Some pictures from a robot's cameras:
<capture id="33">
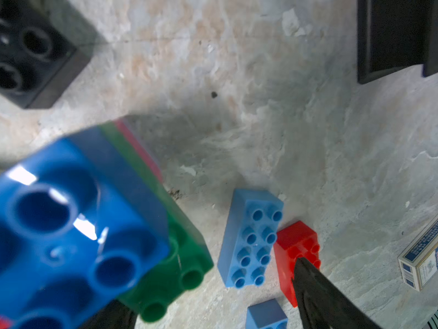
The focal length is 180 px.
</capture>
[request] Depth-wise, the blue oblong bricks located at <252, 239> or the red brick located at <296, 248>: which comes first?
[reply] The blue oblong bricks
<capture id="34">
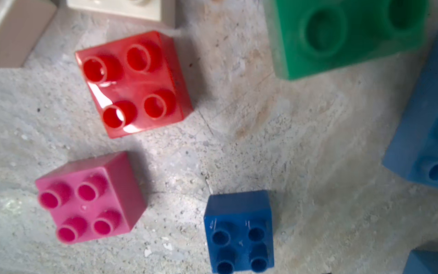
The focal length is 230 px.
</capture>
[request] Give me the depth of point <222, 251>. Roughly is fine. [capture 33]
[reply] About 0.14 meters
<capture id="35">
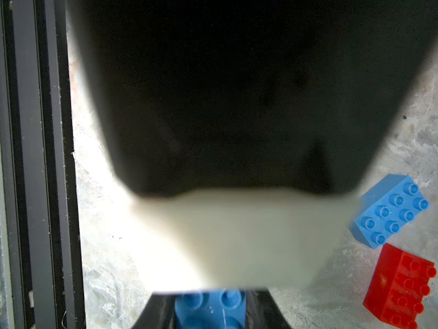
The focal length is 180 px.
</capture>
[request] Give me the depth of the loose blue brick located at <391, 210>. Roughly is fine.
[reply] About 0.17 meters
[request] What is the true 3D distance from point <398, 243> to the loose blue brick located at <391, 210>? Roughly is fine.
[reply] About 0.05 meters
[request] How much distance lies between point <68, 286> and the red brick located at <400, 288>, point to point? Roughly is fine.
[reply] About 0.31 meters
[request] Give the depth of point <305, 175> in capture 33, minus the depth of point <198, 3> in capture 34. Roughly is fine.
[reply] 0.06 meters
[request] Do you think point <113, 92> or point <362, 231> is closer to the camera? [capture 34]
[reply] Point <113, 92>
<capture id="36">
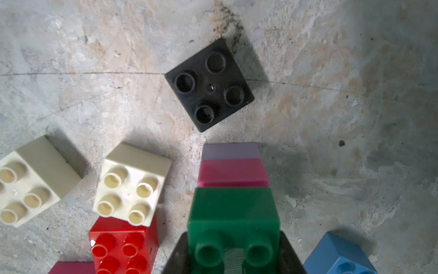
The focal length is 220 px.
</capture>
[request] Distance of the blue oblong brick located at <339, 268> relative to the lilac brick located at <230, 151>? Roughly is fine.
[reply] About 0.10 meters
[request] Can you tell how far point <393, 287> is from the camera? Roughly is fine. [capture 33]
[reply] About 0.27 meters
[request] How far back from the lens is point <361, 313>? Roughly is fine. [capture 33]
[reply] About 0.06 meters
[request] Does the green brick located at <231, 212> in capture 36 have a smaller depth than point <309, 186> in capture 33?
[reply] Yes
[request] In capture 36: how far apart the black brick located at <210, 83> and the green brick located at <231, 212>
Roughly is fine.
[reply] About 0.05 meters
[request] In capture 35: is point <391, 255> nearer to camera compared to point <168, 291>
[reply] No
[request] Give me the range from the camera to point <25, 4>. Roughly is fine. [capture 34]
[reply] About 0.09 meters
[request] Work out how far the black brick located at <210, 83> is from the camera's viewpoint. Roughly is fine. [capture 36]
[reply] About 0.10 meters
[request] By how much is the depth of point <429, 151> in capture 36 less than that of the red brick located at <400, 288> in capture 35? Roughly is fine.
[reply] 0.04 meters
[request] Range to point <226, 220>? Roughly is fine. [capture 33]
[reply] About 0.14 meters
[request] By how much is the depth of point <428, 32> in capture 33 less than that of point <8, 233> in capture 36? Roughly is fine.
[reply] 0.04 meters
